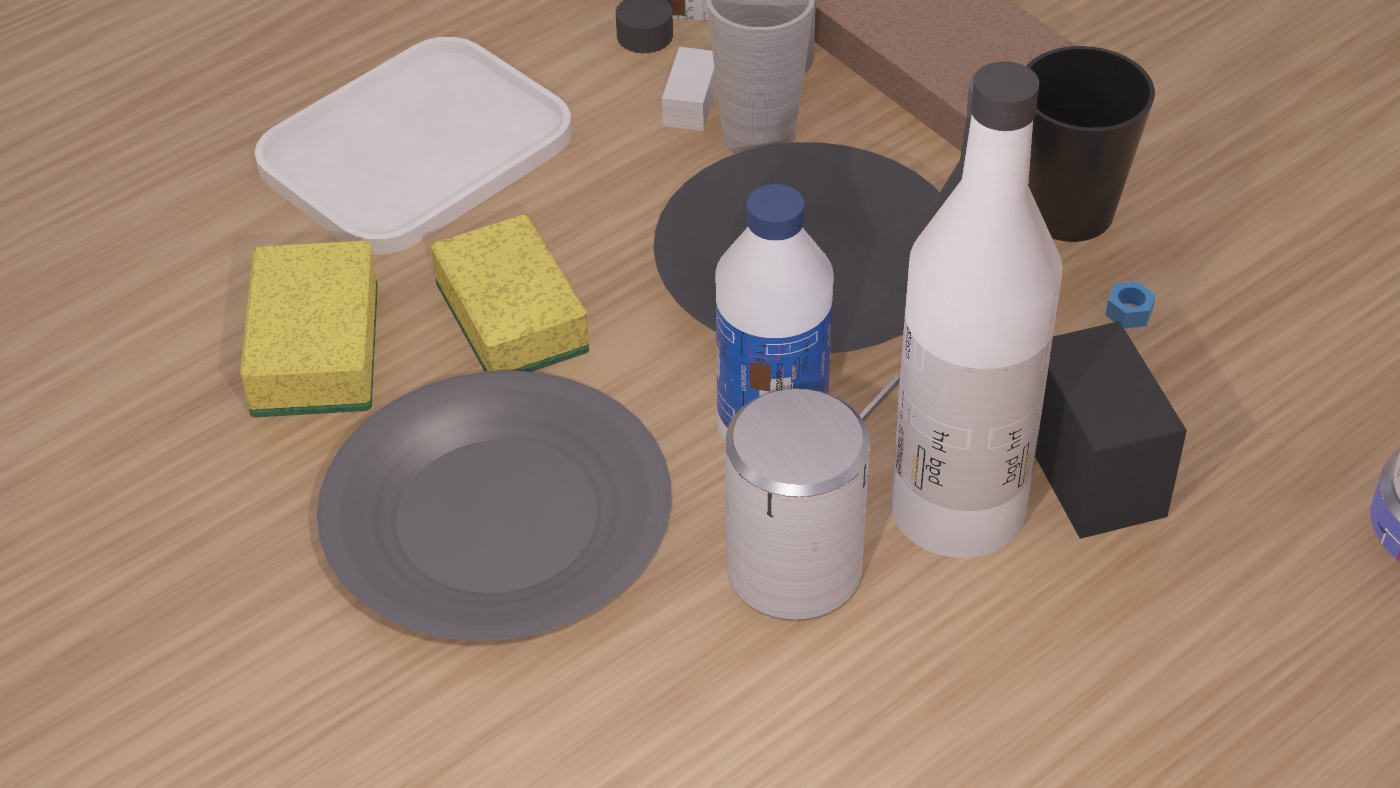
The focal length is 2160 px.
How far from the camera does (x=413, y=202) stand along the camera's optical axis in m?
1.39

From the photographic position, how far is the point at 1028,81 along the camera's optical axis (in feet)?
3.26

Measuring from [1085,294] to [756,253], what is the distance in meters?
0.28

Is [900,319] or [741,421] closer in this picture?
[741,421]

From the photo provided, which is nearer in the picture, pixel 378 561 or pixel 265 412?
pixel 378 561

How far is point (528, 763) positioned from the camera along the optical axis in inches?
43.34

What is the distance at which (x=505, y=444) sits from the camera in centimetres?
124.5

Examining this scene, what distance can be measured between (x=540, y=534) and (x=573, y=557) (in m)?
0.03

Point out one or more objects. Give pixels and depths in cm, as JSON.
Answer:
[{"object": "box", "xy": [1107, 432], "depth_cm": 115.2}, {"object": "cup", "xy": [1085, 157], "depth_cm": 129.8}]

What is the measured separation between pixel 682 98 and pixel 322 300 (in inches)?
11.53

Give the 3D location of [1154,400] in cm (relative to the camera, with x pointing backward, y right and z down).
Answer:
(-116.7, 24.5, 0.4)

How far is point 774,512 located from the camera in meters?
1.09

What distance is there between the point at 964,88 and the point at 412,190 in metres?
0.37

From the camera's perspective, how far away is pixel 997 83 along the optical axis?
994mm

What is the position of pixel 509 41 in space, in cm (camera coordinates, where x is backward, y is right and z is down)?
(-150.9, -13.3, -24.6)

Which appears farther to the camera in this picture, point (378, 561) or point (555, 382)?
point (555, 382)

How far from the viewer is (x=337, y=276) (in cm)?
129.4

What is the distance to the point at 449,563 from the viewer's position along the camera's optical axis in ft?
3.89
